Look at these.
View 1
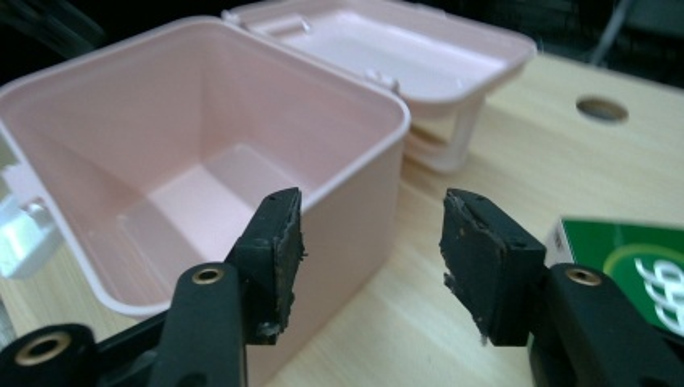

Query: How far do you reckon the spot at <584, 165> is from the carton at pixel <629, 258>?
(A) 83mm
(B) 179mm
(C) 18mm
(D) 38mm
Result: B
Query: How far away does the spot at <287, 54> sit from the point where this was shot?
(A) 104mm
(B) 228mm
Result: B
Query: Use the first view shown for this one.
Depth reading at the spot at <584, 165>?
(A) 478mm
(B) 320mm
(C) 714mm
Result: B
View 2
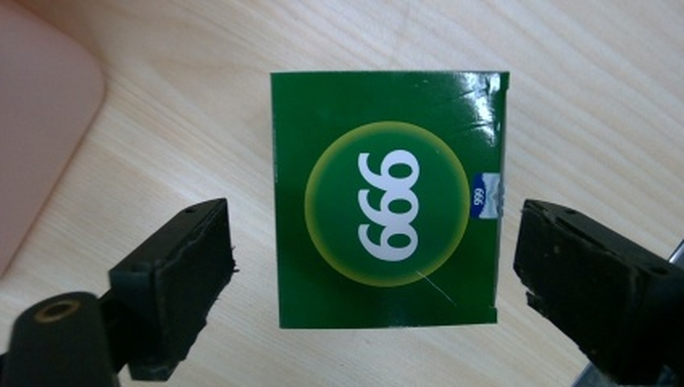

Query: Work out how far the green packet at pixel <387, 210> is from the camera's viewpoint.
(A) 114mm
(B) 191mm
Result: A
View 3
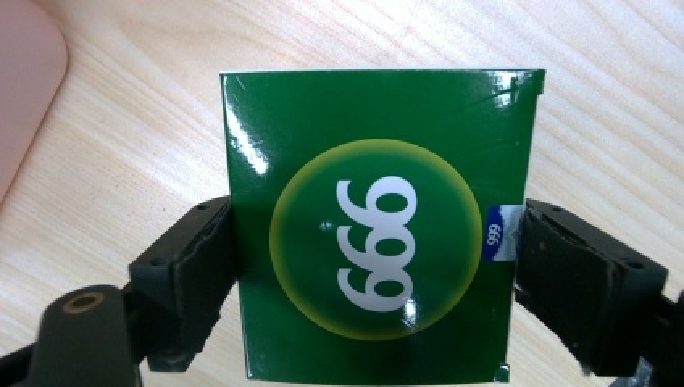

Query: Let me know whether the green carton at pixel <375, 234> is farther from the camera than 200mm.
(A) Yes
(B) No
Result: B
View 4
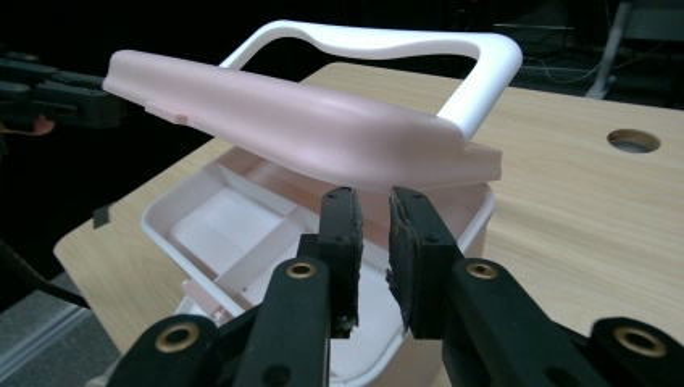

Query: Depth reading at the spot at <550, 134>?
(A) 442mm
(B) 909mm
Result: A
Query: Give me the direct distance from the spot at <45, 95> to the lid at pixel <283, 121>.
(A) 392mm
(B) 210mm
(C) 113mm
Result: B
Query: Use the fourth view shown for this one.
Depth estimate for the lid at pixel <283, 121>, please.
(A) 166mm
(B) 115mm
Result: B
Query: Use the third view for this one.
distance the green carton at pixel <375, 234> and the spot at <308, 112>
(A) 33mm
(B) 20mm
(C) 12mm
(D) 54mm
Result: A
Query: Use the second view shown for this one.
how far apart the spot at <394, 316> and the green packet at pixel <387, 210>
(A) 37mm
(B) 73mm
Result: A
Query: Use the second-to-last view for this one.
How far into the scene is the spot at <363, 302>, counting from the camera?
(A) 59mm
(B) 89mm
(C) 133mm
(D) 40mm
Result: B
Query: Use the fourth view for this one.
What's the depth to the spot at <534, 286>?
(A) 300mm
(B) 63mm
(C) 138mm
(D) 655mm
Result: A
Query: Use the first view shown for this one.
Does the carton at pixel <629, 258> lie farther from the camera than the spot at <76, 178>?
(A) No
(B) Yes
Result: A
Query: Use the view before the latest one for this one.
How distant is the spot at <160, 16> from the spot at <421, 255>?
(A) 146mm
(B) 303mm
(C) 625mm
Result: A
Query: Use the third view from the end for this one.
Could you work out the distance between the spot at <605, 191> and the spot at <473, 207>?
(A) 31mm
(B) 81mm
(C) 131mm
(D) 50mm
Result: C
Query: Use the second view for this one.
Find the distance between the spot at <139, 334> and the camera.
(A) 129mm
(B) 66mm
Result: B
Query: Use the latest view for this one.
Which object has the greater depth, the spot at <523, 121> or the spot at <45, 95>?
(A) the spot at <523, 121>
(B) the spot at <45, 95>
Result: A
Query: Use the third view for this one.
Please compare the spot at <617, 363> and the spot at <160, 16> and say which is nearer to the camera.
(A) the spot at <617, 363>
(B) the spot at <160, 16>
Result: A
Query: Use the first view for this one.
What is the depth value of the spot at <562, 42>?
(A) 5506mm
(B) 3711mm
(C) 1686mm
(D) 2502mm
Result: C
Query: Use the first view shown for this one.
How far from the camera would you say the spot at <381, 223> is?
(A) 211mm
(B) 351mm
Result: A
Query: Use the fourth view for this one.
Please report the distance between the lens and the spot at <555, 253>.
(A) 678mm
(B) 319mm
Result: B
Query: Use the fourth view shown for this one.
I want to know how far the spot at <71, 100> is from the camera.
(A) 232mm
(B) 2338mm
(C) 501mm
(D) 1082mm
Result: A
